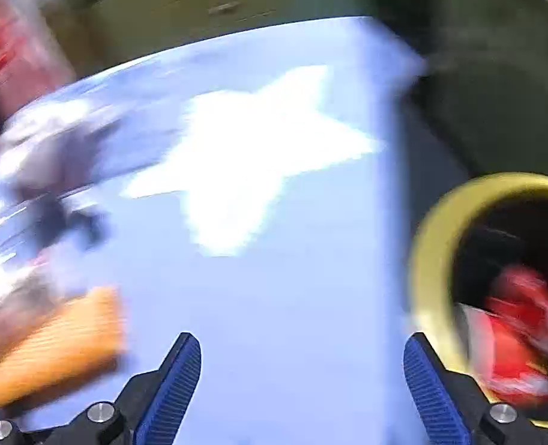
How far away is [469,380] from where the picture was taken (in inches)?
3.15

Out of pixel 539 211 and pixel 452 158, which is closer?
pixel 539 211

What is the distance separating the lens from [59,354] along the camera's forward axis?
200mm

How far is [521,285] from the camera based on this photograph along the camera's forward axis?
0.305 m

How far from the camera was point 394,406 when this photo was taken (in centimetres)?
16.3

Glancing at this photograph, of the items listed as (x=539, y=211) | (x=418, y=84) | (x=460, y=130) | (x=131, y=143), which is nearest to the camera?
(x=539, y=211)

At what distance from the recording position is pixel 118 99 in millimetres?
462

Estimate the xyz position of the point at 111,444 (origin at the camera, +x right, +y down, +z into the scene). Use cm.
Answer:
(-3.7, 4.8, 6.5)

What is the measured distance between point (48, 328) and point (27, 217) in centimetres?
20.4

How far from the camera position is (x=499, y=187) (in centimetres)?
28.0

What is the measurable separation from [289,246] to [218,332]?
0.235 ft

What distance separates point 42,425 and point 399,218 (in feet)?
0.976

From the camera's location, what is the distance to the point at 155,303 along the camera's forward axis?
23.9cm

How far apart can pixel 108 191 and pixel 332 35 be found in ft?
0.977

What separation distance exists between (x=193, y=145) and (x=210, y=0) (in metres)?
1.623

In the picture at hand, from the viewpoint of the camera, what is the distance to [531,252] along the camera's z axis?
1.001 feet

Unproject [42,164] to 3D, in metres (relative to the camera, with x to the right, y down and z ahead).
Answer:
(-0.203, -0.054, 0.276)

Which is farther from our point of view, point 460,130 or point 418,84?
point 418,84

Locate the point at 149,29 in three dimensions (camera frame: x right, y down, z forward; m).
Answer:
(-0.643, -0.986, 1.620)

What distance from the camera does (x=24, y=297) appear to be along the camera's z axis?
0.211 metres

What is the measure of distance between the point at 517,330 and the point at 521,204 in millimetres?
125

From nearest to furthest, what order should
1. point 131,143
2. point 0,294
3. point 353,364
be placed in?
point 353,364, point 0,294, point 131,143

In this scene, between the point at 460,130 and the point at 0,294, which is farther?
the point at 460,130
